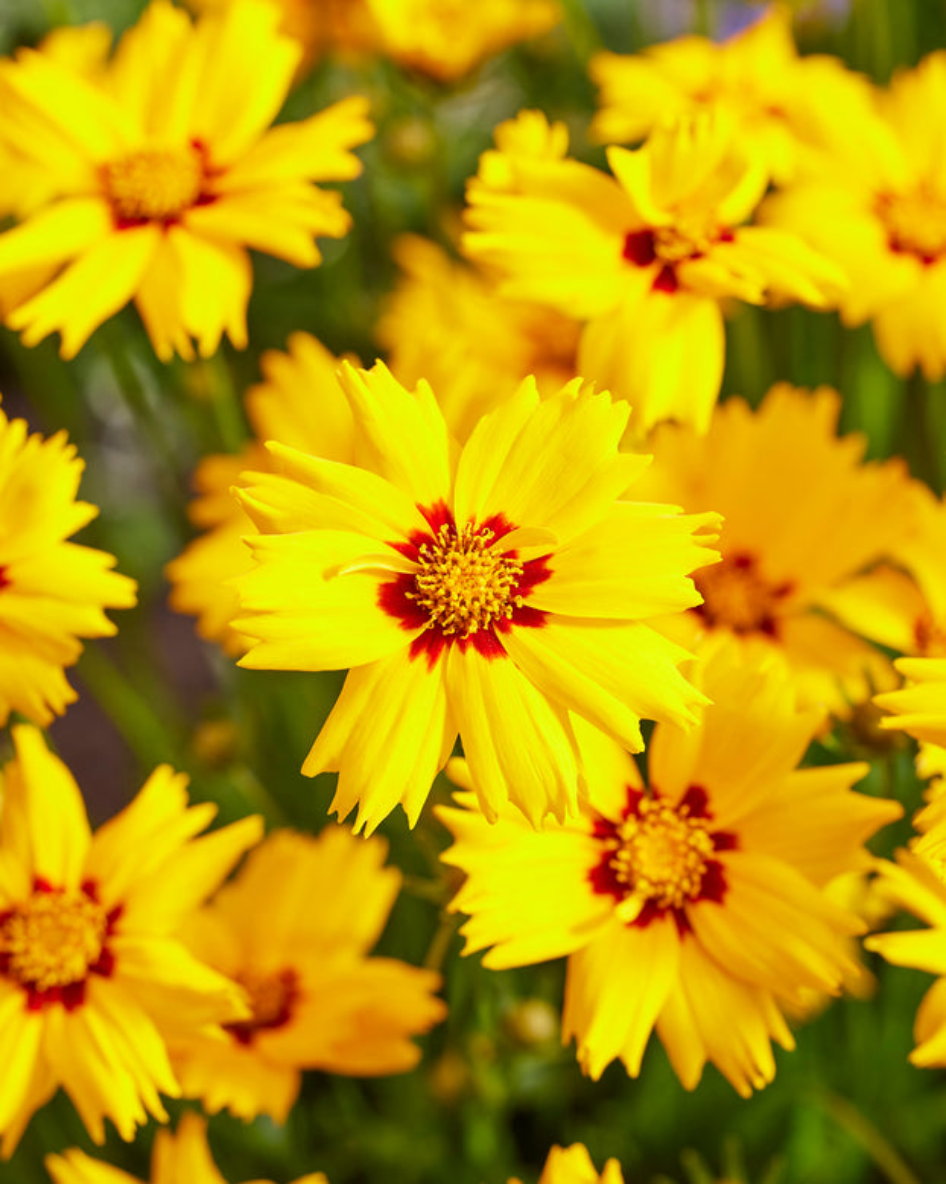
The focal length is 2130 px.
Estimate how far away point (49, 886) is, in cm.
24.8
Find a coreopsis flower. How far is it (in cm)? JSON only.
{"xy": [472, 595], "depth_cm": 22.0}
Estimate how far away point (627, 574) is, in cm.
21.4
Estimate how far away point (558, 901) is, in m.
0.23
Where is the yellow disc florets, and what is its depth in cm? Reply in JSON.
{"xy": [464, 582], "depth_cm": 22.0}
